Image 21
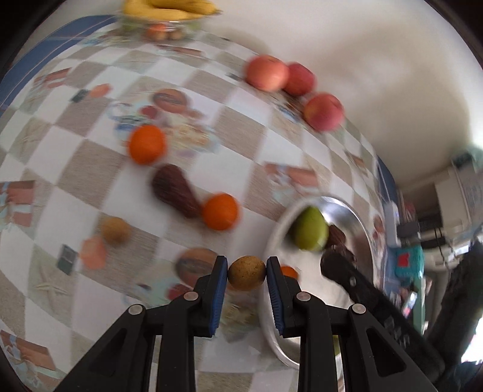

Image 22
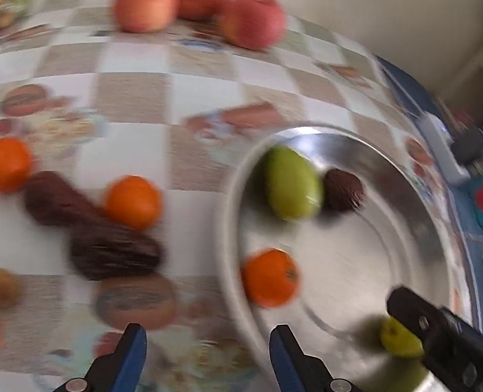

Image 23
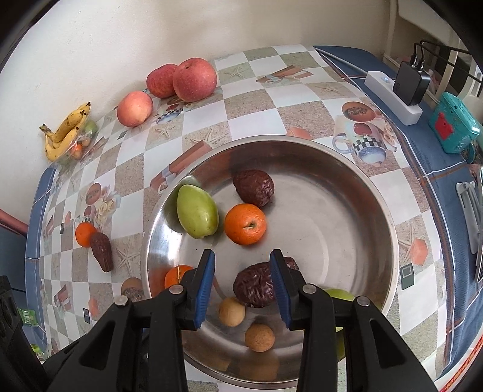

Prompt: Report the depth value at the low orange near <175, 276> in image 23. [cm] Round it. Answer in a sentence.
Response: That's 14 cm.

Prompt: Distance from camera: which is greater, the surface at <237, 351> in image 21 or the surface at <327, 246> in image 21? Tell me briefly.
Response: Looks like the surface at <327, 246> in image 21.

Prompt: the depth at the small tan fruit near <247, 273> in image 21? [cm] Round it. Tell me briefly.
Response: Maybe 11 cm.

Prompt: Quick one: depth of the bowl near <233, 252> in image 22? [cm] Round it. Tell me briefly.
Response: 15 cm, roughly.

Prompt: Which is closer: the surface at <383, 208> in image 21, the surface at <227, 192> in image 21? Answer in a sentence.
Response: The surface at <227, 192> in image 21 is nearer the lens.

